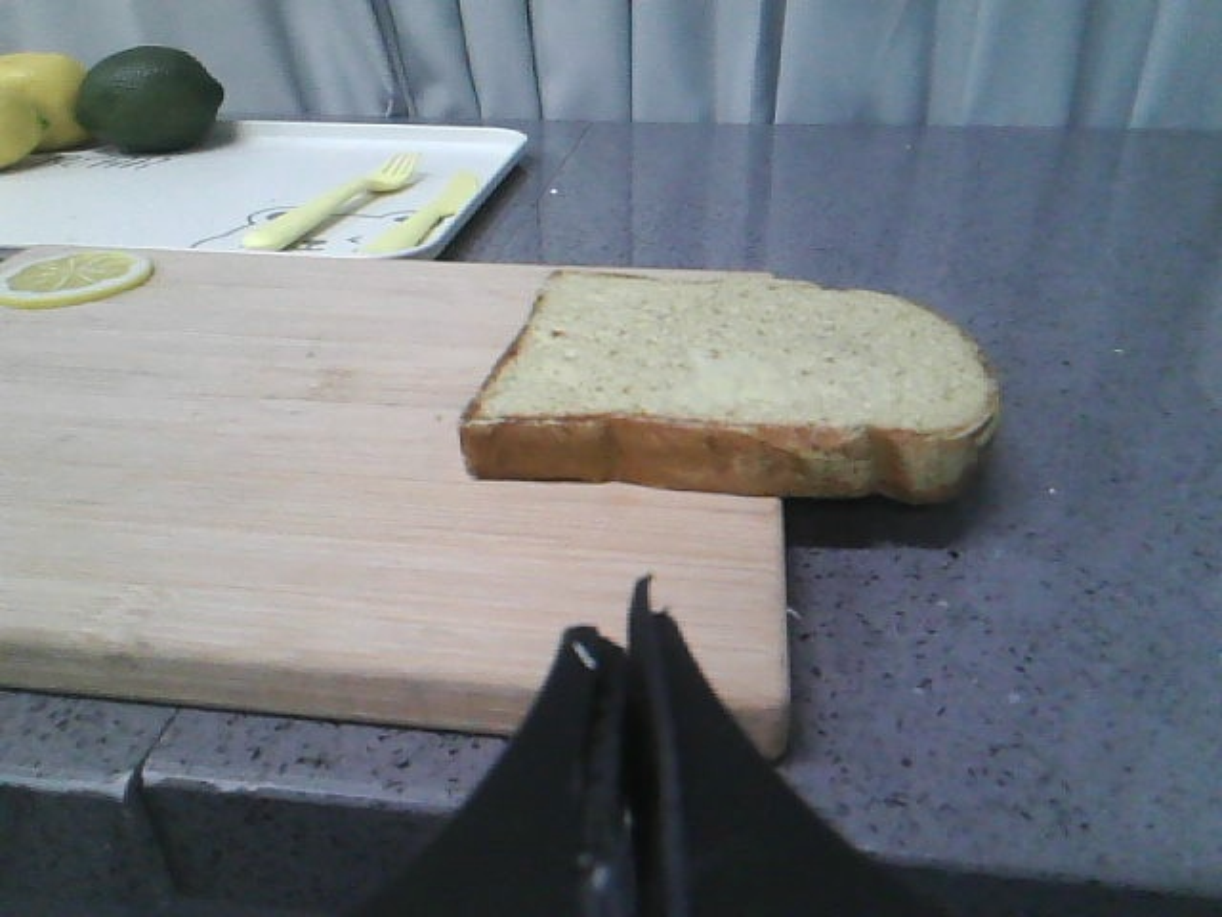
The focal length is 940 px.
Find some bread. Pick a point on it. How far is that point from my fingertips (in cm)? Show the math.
Where the fingertips would meet: at (629, 694), depth ≈ 11.7 cm
Bread: at (734, 381), depth ≈ 26.5 cm
Ahead = object depth - fingertip depth = 26.5 - 11.7 = 14.8 cm
Right of the fingertips ≈ 3.3 cm
Down from the fingertips ≈ -4.8 cm
Straight-line distance = √(ahead² + right² + down²) = √(14.8² + 3.3² + (-4.8)²) = 15.9 cm
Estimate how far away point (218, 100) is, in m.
0.63
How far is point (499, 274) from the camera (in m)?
0.39
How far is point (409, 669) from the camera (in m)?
0.19
